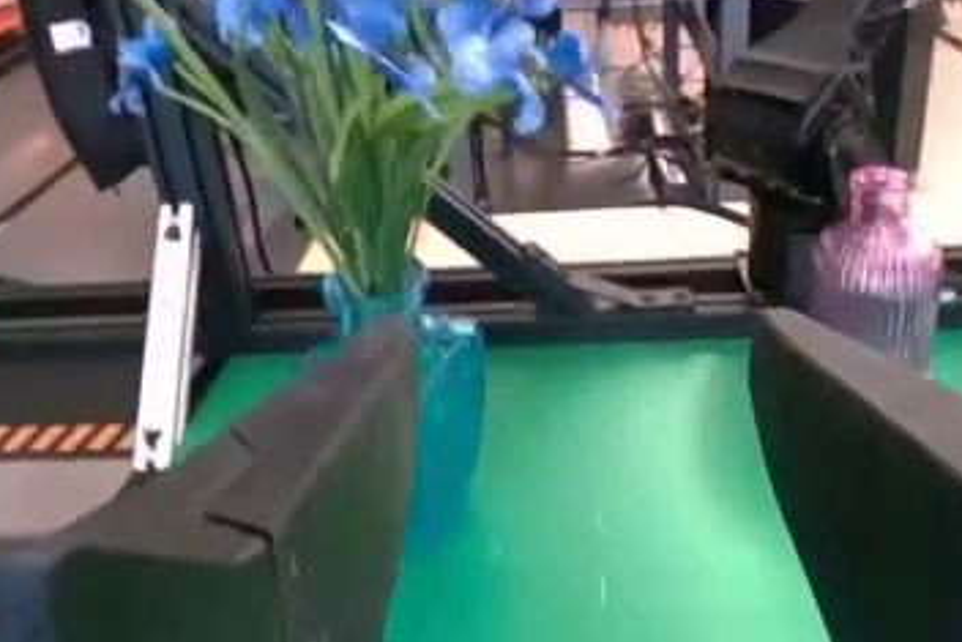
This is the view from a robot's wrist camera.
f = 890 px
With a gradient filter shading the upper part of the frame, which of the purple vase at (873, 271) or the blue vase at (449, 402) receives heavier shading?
the purple vase
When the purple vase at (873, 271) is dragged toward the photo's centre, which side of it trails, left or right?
right
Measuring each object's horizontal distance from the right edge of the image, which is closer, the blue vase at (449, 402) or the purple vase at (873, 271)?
the purple vase
